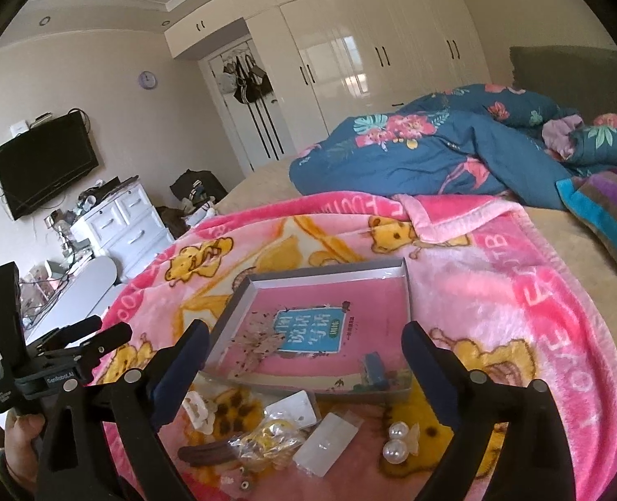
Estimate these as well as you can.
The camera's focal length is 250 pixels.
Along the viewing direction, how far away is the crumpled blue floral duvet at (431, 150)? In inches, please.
About 20.3 in
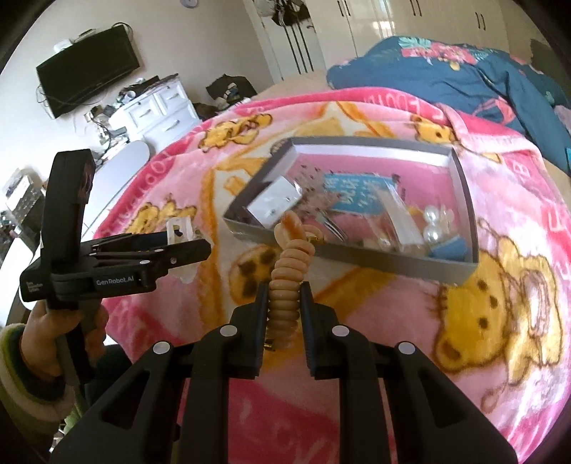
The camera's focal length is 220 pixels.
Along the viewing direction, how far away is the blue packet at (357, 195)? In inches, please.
About 11.4 in
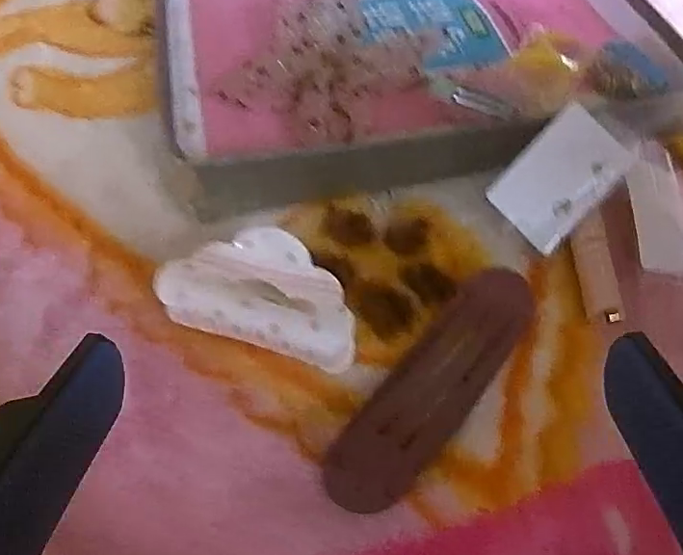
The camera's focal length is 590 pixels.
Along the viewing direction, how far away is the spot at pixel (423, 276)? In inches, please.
About 9.8 in
